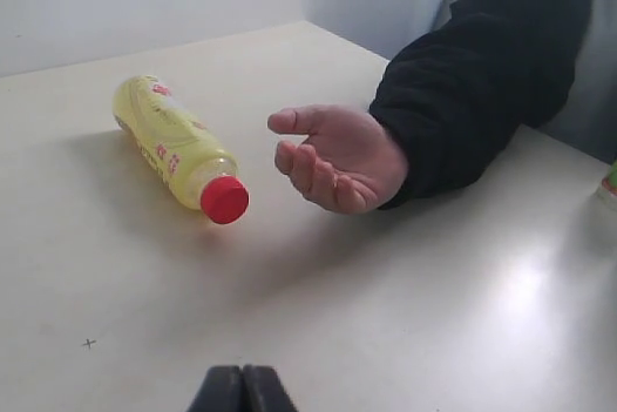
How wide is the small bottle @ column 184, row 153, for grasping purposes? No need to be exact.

To grasp the small bottle @ column 184, row 153, the gripper must open about 6 cm.

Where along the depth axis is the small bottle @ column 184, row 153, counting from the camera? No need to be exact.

Along the camera's viewing axis, the small bottle @ column 184, row 153 is 50 cm out.

